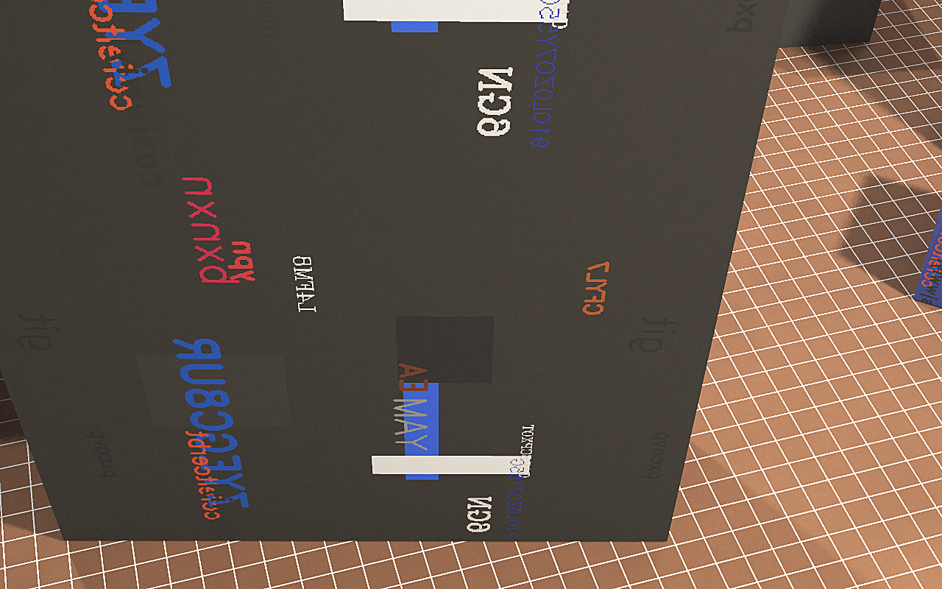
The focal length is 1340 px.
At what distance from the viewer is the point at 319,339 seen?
38.8 cm

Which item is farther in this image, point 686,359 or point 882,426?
point 882,426

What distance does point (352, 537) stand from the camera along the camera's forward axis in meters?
0.464

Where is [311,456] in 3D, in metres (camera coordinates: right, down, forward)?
(-0.051, 0.052, 0.430)

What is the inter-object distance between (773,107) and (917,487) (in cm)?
21.9

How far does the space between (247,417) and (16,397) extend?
0.070 m

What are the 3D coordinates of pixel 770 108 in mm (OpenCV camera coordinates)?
(142, -88, 634)

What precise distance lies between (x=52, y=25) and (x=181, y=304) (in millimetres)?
96

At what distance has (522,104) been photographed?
12.82 inches

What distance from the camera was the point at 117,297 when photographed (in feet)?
1.227

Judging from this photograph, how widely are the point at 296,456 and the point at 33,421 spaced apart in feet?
0.270

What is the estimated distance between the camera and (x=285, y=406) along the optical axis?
411 mm

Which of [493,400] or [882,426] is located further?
[882,426]

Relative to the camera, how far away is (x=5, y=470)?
48.5 cm

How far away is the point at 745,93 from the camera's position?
12.74 inches

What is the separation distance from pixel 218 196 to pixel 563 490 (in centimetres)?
16.5

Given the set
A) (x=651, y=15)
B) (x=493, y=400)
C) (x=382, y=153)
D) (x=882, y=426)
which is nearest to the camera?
(x=651, y=15)

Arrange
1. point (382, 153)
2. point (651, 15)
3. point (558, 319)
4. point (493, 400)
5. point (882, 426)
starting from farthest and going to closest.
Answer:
point (882, 426), point (493, 400), point (558, 319), point (382, 153), point (651, 15)

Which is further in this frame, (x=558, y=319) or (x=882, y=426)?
(x=882, y=426)

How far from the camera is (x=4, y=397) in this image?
0.507m

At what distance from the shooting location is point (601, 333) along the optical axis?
0.387 m

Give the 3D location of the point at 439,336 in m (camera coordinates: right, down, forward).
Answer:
(-0.009, 0.012, 0.388)

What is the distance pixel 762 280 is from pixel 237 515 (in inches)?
9.42
